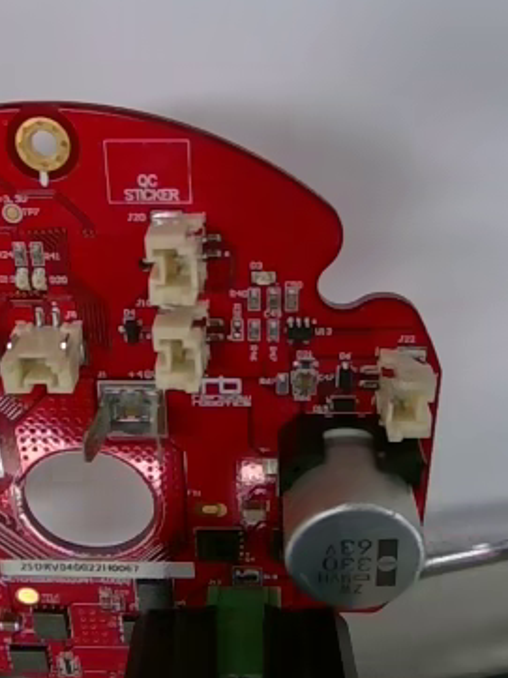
1. If you stretched a string from the spot at pixel (68, 304) straight to the spot at pixel (42, 427), how long would it be?
19 mm
2. If you stretched a string from the spot at pixel (291, 375) straight to the spot at pixel (66, 55), how long would it be?
61 mm
3. If you stretched a string from the spot at pixel (23, 257) straight to the spot at pixel (450, 2), how long would it be?
78 mm
